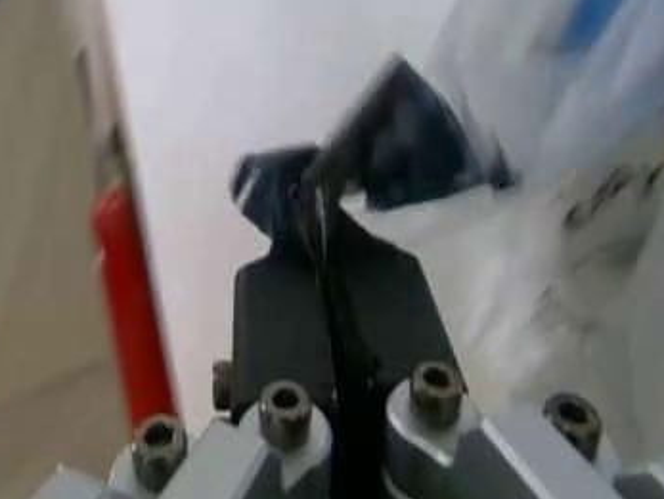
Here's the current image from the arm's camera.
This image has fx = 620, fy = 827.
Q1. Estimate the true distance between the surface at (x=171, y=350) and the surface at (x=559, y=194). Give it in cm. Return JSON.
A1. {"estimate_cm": 68.0}

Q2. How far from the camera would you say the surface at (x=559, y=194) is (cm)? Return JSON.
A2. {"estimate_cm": 40.3}

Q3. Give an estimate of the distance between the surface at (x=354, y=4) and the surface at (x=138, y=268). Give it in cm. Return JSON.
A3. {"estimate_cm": 51.6}

